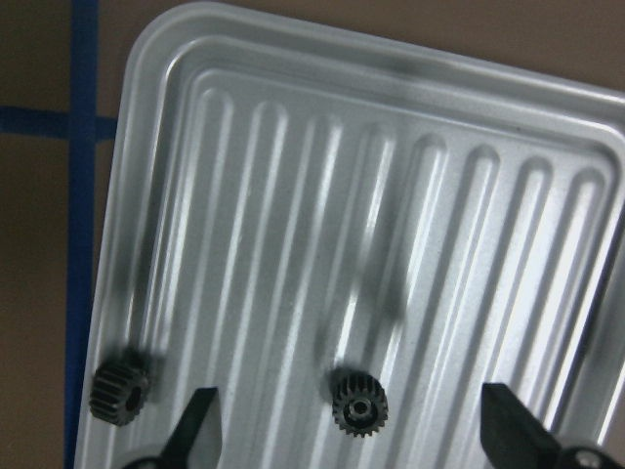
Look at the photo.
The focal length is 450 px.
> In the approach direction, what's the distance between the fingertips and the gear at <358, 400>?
14 millimeters.
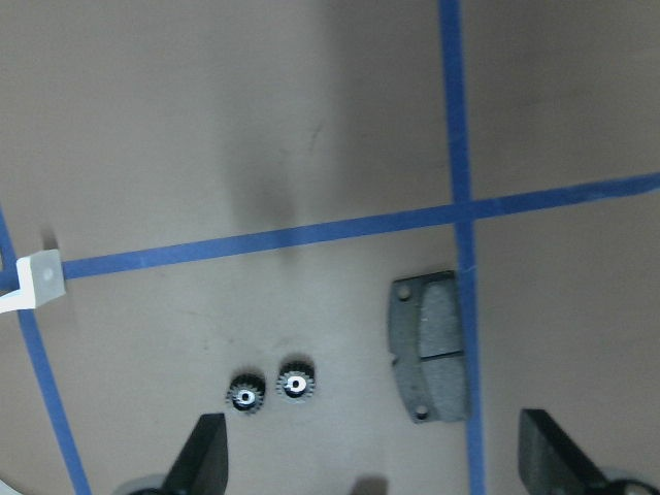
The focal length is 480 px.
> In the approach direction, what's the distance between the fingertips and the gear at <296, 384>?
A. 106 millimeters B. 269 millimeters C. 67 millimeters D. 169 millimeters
A. 106 millimeters
